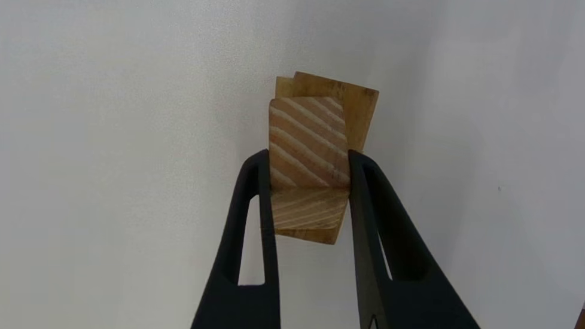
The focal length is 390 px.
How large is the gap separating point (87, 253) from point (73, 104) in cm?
7.3

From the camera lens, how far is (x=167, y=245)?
18.8cm

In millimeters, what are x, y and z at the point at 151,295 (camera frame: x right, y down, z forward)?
(-73, 68, 194)

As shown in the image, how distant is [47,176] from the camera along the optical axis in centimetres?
17.7

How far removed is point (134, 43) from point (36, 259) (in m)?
0.118

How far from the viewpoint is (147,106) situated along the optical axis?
0.562ft

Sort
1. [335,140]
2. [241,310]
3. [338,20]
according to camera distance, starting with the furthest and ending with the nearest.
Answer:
[338,20] > [335,140] > [241,310]

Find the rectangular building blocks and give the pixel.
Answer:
[358,107]

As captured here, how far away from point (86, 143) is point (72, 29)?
4.9 centimetres

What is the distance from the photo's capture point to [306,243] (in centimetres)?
19.0

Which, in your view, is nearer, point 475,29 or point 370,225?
point 370,225

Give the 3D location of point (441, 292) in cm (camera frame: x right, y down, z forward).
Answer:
(3.0, 2.6, 7.8)

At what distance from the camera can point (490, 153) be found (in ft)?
0.601

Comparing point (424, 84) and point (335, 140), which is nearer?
point (335, 140)

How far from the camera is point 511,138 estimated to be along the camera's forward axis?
182 millimetres

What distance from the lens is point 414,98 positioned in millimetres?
176

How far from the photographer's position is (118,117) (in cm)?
17.2

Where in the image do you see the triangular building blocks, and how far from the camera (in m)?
(308,145), 0.119 m

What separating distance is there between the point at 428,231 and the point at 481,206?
0.093ft
